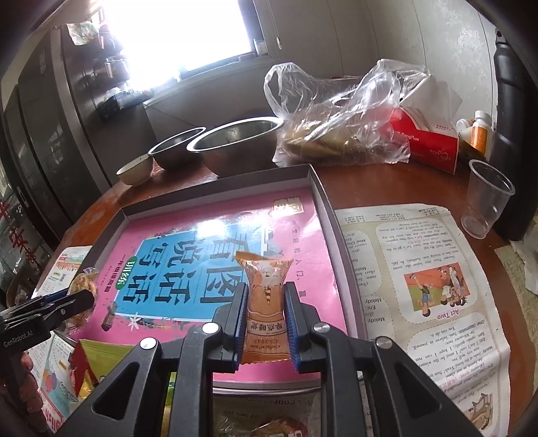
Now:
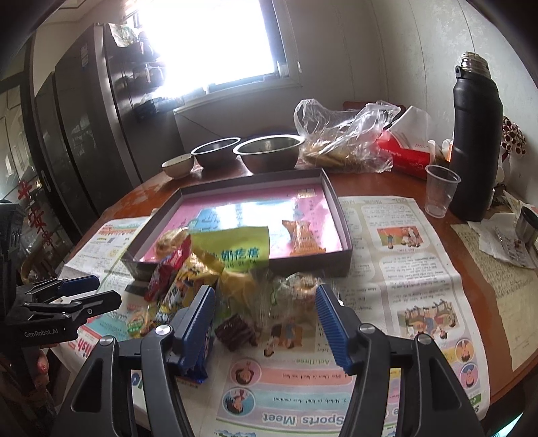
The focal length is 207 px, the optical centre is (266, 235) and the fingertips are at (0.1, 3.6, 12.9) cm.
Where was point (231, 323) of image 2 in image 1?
out of view
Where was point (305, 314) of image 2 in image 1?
out of view
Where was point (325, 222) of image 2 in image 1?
[318, 269]
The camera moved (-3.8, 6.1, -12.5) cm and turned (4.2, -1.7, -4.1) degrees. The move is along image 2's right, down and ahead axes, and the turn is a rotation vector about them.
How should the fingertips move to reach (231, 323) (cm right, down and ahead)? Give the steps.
Match in image 1: out of view, so can't triangulate
Depth ≈ 16.7 cm
Right of the camera ≈ -3.1 cm
Down from the camera ≈ 7.7 cm
Offset = (right, down, depth) − fingertips = (-3.1, 7.7, 16.7) − (0.1, 3.6, 12.9) = (-3.2, 4.1, 3.8) cm
Would the fingertips close on that exact spot? no
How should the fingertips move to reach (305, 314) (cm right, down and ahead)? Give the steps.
Match in image 1: out of view, so can't triangulate
Depth ≈ 17.3 cm
Right of the camera ≈ 3.5 cm
Down from the camera ≈ 7.1 cm
Offset = (right, down, depth) − fingertips = (3.5, 7.1, 17.3) − (0.1, 3.6, 12.9) = (3.4, 3.5, 4.4) cm
Would the fingertips close on that exact spot? no
